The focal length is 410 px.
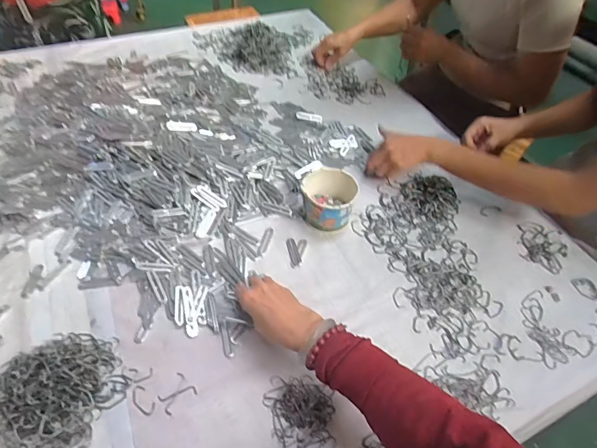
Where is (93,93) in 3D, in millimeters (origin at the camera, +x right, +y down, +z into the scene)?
(-452, -289, 898)

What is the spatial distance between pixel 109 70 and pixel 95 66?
0.123ft

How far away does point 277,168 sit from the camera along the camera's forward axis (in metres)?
0.776

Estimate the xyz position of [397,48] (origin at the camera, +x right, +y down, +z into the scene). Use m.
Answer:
(0.254, -0.450, 1.047)

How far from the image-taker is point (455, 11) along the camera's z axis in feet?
3.265

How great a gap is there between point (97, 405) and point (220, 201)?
358 mm

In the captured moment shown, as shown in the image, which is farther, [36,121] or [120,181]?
[36,121]

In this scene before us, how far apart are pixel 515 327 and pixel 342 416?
293 millimetres

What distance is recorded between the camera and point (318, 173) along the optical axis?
28.10 inches

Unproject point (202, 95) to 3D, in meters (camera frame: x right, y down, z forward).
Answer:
(-0.216, -0.289, 0.915)

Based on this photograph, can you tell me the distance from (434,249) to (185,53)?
32.29 inches

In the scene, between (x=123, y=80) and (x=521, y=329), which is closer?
(x=521, y=329)

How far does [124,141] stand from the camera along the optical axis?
73.9cm

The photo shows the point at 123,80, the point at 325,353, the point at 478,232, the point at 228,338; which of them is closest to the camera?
the point at 325,353

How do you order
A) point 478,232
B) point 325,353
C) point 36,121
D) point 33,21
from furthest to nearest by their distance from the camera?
point 33,21, point 36,121, point 478,232, point 325,353

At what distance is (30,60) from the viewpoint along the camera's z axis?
1015mm

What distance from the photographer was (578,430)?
1357 mm

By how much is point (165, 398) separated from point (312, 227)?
13.65 inches

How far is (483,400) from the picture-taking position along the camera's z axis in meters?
0.530

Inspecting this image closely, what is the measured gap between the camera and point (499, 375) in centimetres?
55.6

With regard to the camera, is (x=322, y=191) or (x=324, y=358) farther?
(x=322, y=191)

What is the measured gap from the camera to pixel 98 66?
99.9 centimetres

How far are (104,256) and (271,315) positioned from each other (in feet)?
1.036
